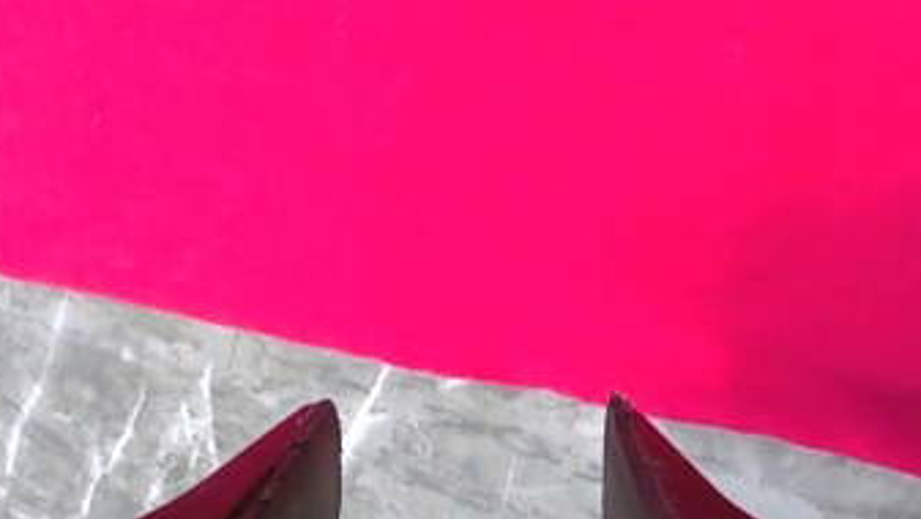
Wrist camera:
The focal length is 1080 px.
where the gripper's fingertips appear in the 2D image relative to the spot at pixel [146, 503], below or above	above
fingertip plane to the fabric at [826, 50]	0.05 metres
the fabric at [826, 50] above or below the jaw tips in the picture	above
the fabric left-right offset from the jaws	right 0.05 metres
